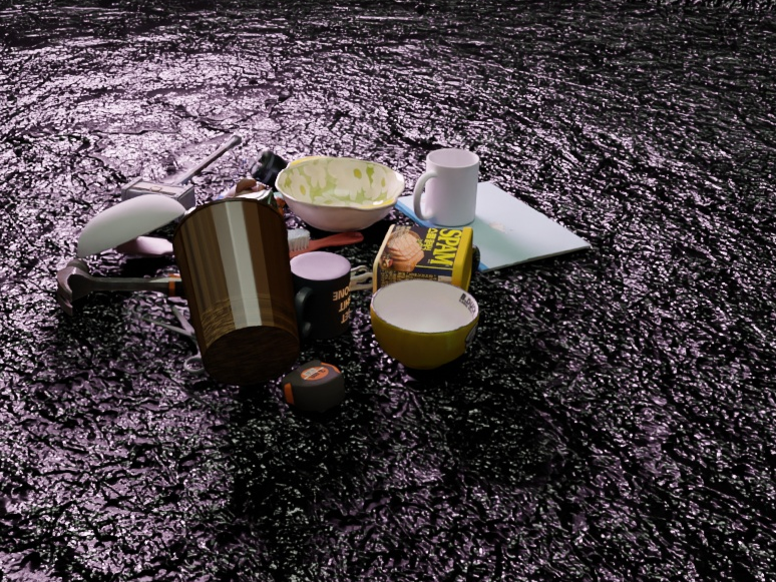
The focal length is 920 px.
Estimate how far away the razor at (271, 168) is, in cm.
145.9
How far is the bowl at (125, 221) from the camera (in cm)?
119.3
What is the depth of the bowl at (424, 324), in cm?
100.6
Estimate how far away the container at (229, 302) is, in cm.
98.9
